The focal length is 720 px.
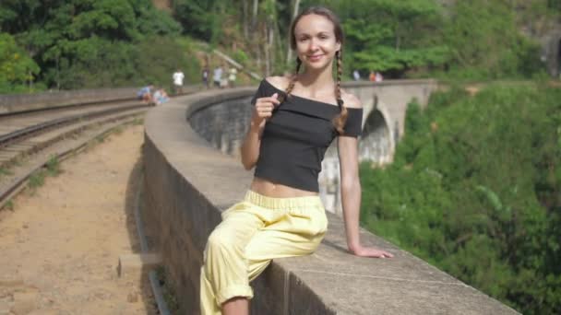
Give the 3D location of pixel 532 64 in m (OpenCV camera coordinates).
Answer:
(18.04, -6.69, 51.22)

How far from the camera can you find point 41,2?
107 feet

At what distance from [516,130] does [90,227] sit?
3215cm

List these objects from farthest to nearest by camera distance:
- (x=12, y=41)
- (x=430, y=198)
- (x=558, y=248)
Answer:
(x=430, y=198)
(x=12, y=41)
(x=558, y=248)

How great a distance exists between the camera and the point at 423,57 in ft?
162

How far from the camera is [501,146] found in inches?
1400

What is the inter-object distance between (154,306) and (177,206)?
80 centimetres

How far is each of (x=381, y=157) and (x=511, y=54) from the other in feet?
54.9

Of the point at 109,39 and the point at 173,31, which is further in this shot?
the point at 173,31

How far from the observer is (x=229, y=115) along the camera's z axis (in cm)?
1830

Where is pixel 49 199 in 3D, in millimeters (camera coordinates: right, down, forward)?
(-2911, 529, 9023)

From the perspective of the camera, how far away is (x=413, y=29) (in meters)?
50.2

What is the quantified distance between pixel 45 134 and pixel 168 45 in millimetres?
23137

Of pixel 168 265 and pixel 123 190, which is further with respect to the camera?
pixel 123 190

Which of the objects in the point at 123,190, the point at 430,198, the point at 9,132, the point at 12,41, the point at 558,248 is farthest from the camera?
the point at 430,198

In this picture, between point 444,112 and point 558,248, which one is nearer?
point 558,248

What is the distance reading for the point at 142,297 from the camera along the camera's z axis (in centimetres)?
543

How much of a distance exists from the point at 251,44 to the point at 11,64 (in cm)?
2484

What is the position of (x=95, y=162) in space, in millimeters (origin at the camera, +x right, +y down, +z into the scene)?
(-3149, 86, 12195)

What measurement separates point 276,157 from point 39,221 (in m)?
5.57

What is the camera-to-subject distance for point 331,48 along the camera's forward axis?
3.08 metres

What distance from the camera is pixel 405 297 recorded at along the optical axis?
238 centimetres

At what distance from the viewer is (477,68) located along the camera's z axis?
167ft
